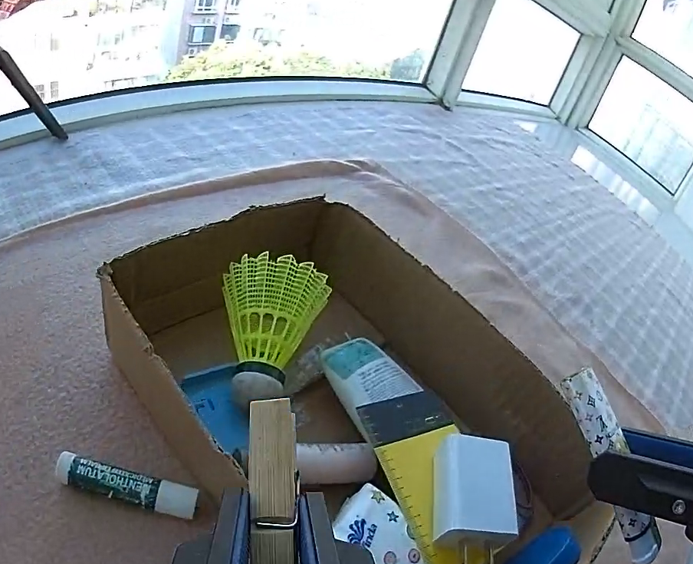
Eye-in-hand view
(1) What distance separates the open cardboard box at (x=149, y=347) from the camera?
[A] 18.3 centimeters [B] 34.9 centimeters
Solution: [A]
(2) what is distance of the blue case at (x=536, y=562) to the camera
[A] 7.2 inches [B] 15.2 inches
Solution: [A]
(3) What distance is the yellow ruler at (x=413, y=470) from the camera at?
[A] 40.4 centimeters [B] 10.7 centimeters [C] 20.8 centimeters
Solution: [C]
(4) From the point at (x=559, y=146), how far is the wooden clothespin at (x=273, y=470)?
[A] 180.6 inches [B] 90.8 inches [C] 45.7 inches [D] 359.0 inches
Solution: [C]
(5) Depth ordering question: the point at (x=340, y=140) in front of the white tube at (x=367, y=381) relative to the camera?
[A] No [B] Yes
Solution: [A]
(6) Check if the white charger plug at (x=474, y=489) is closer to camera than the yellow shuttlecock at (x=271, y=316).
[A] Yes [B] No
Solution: [A]
